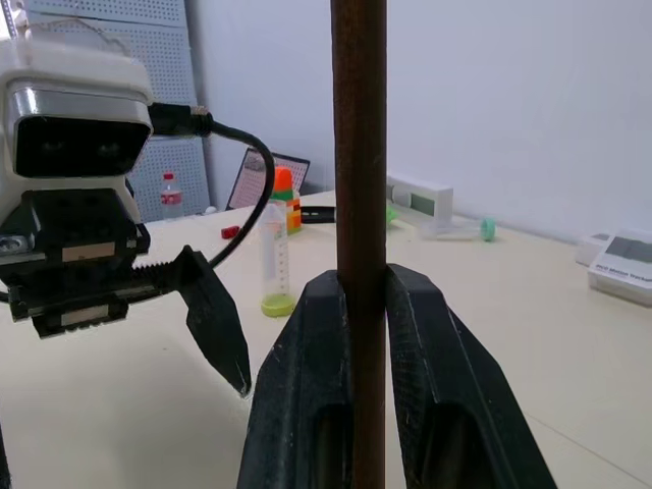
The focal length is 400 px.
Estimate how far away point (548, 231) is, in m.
0.659
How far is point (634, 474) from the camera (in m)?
0.244
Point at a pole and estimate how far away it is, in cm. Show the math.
Location: (358, 152)
Opposite edges: (337, 244), (385, 244)
Apparent size = 385 - 337 = 48 px
Physical size ≈ 1.1 cm
Distance = focal length * physical size / apparent size = 400 * 1.1 / 48 = 9.2 cm
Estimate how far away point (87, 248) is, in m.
0.159
